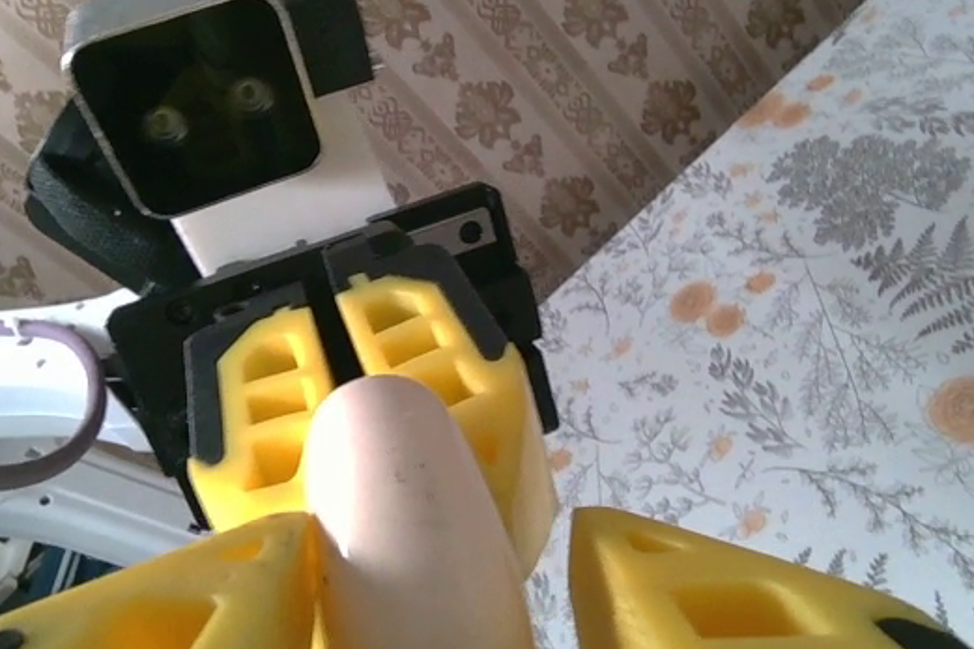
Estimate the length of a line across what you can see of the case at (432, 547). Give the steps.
True size ≈ 2.1 cm
Edge pixels: (325, 561), (507, 538)
Size in pixels = √((507 − 325)² + (561 − 538)²) = 183 px
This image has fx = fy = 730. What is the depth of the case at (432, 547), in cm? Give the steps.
Distance = focal length × true size ÷ size in pixels = 730 × 2.1 ÷ 183 = 8.4 cm
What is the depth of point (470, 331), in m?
0.133
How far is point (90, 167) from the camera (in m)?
0.227
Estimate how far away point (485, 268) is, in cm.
18.7
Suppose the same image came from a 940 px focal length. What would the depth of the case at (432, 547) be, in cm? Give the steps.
Distance = focal length × true size ÷ size in pixels = 940 × 2.1 ÷ 183 = 10.8 cm
